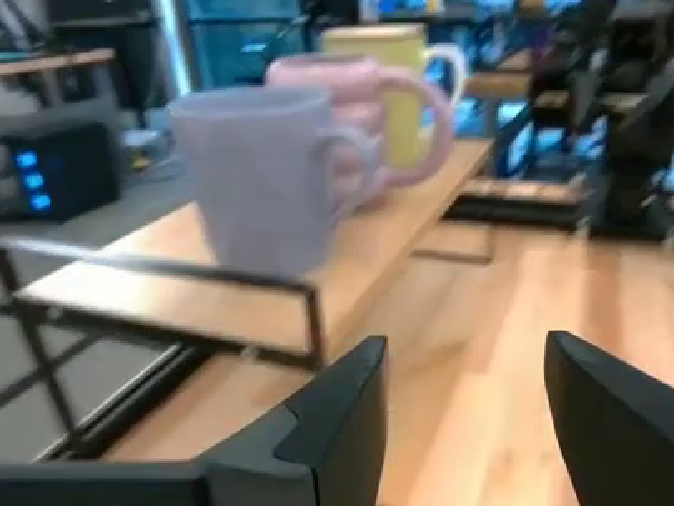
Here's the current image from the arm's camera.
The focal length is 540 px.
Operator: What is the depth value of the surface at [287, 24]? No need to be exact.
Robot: 505 centimeters
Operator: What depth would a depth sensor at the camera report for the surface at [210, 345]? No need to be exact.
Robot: 28 centimeters
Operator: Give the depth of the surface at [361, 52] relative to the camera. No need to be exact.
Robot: 45 centimeters
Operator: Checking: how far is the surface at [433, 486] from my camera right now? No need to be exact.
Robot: 35 centimeters
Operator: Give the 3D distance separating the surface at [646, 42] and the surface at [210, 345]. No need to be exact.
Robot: 44 centimeters
